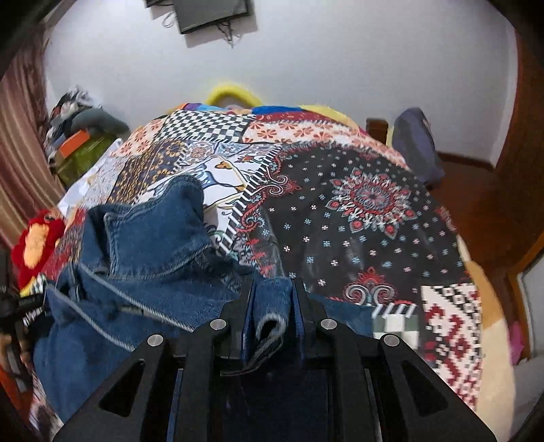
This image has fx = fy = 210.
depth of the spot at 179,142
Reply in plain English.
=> The distance from the camera to the spot at 179,142 is 38.3 centimeters.
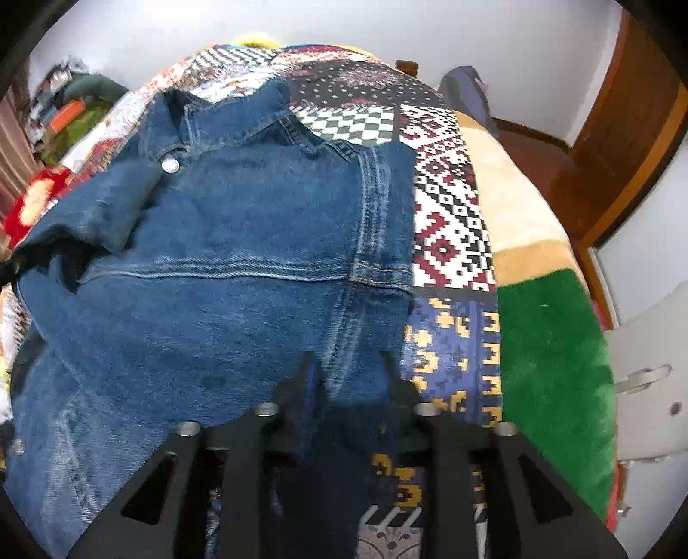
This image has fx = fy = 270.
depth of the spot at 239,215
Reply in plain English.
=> The distance from the camera to the spot at 239,215 is 17.3 centimeters.
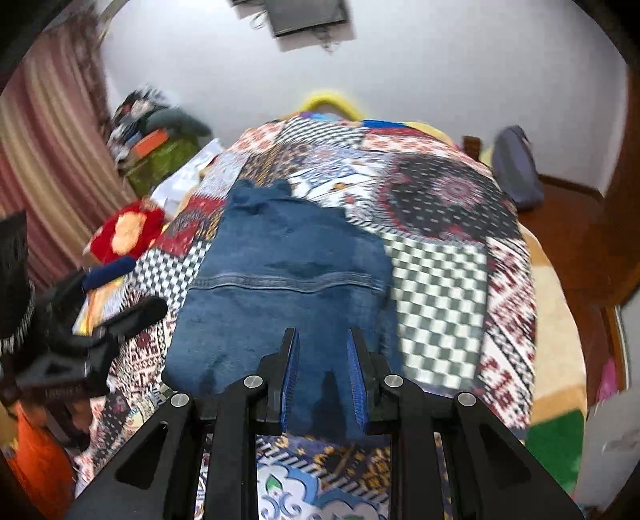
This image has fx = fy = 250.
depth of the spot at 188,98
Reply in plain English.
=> The distance from the camera to the spot at 188,98 is 122.3 centimeters.
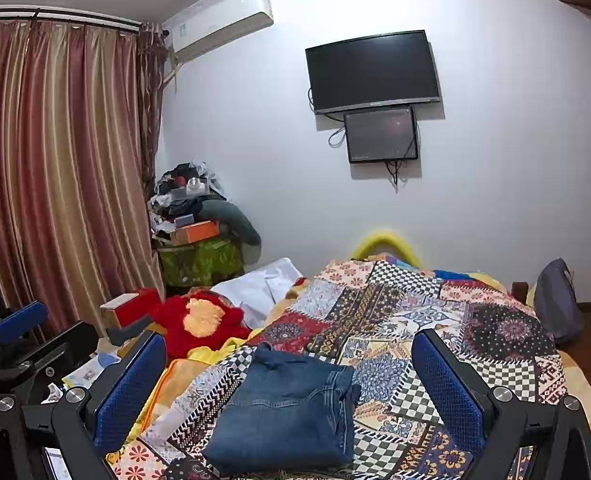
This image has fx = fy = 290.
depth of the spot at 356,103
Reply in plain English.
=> The distance from the camera to the spot at 356,103 is 149.3 centimeters.
